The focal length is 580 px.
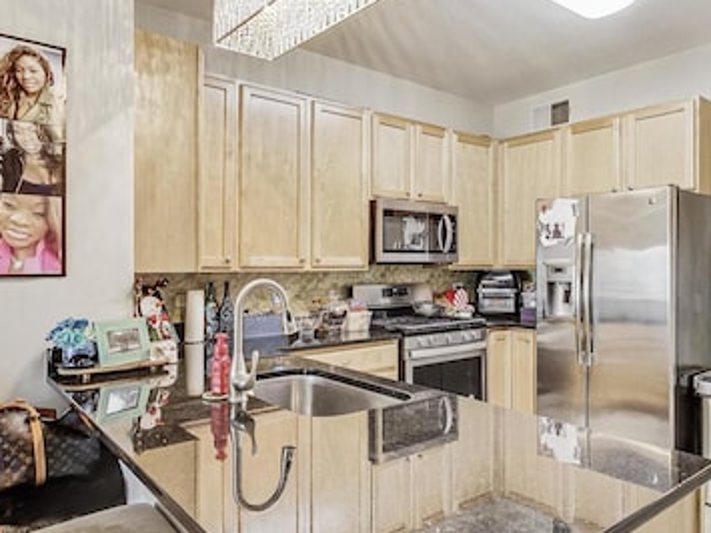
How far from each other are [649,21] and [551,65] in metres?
0.86

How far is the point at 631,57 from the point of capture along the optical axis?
13.1 ft

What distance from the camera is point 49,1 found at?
2.49 meters

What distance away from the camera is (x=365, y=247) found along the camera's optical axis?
154 inches

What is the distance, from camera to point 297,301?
13.1 ft

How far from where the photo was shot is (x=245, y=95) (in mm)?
3368

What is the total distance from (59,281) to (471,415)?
1796mm

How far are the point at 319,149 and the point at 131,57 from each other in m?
1.27

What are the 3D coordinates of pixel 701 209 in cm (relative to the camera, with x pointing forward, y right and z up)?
(342, 217, 36)

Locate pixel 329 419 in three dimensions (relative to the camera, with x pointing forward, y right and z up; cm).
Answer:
(156, -7, -42)

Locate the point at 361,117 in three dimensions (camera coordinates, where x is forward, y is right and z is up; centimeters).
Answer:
(390, 6, 99)

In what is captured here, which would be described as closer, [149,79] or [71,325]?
[71,325]

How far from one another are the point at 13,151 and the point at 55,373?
0.87m

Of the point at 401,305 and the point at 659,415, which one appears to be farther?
the point at 401,305

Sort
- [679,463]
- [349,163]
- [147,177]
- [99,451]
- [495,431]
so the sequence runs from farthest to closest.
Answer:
[349,163]
[147,177]
[99,451]
[495,431]
[679,463]

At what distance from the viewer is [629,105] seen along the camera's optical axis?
420 cm

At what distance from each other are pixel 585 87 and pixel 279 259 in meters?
2.86

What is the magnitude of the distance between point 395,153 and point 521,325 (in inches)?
60.9

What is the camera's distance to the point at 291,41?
2.25m

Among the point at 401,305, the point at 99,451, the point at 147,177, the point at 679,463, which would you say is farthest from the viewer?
the point at 401,305

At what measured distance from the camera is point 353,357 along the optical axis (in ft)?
11.1

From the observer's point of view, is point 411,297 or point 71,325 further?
point 411,297

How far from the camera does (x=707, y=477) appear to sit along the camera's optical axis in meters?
1.10
